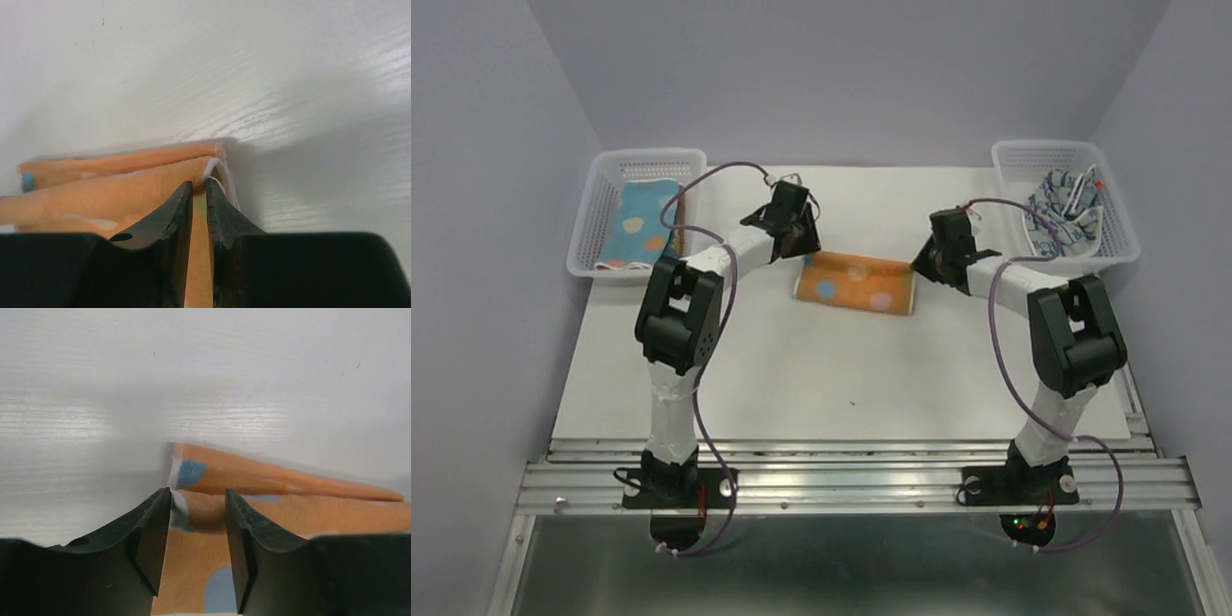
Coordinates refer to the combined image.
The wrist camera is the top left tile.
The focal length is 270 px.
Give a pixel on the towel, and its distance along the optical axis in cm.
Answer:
(113,191), 19.8 cm

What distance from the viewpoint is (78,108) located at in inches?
9.42

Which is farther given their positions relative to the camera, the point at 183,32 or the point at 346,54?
the point at 183,32

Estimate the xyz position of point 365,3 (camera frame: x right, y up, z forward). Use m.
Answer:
(0.082, 0.077, 0.133)

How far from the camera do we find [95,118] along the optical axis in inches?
9.12

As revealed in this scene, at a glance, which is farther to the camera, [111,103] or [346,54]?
[111,103]

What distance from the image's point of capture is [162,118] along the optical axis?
20.1 centimetres

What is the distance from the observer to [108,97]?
221mm

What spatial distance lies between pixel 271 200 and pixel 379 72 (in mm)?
95

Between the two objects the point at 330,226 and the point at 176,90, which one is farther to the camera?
the point at 176,90

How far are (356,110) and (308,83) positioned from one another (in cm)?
3.0

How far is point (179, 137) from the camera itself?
0.20 m

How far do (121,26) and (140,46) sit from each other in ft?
0.08

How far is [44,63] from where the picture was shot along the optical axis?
0.25 metres

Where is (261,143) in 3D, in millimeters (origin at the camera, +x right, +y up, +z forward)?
(36, 7, 171)

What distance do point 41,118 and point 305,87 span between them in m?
0.25

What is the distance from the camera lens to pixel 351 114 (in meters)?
0.15

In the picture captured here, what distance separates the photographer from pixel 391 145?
5.50 inches
